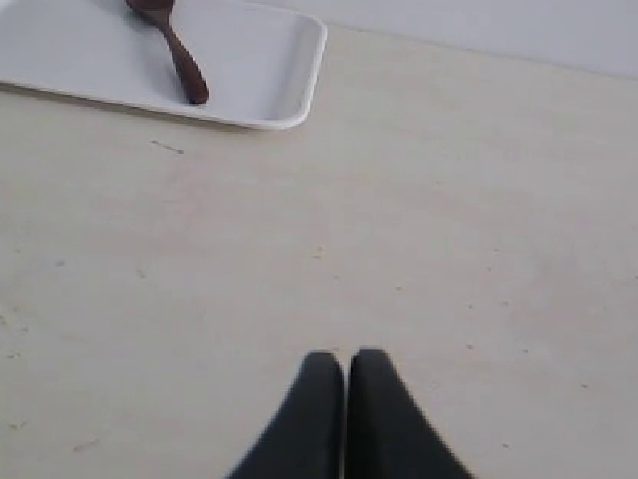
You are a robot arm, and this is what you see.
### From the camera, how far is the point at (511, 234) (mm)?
The depth is 456 mm.

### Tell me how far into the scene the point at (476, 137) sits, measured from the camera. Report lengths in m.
Depth: 0.54 m.

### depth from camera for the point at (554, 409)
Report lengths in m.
That's 0.35 m.

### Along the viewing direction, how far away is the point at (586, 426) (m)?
The depth is 0.35 m.

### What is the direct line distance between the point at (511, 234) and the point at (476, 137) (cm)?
Around 11 cm.

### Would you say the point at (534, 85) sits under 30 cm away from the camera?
No

